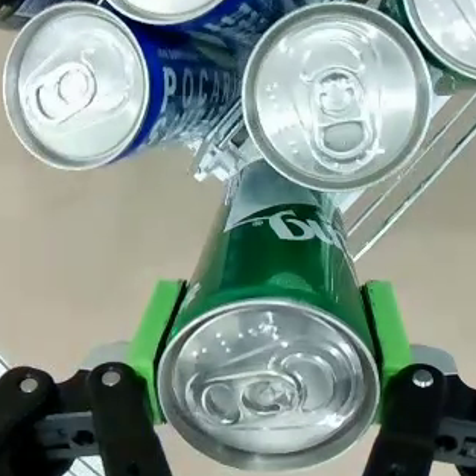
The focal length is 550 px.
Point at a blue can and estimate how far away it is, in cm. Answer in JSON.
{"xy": [99, 92], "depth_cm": 15.9}
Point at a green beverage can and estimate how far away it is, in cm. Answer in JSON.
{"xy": [268, 371], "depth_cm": 10.8}
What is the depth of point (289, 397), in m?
0.109
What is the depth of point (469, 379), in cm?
29.4
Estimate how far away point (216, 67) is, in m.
0.228
